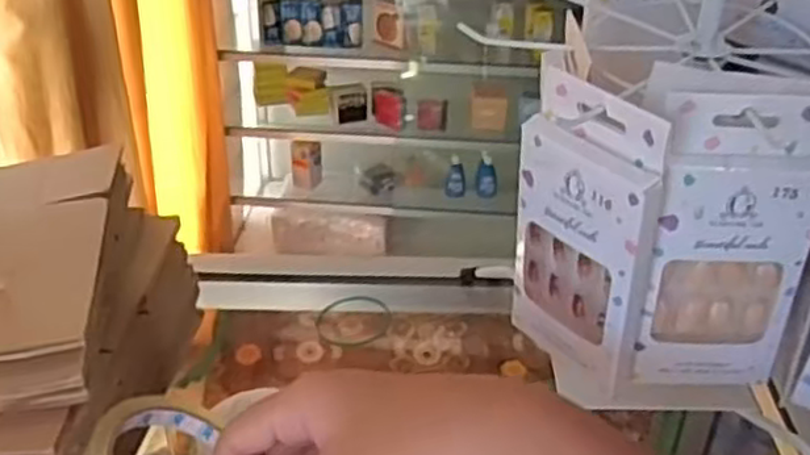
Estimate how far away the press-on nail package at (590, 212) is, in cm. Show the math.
Edges: (547, 68), (610, 394)
Physical size ~ 15.0 cm
Apparent size = sqrt((610 - 547)**2 + (394 - 68)**2) = 332 px
Focal length ~ 860 px
Distance = focal length * physical size / apparent size = 860 * 15.0 / 332 = 38.9 cm
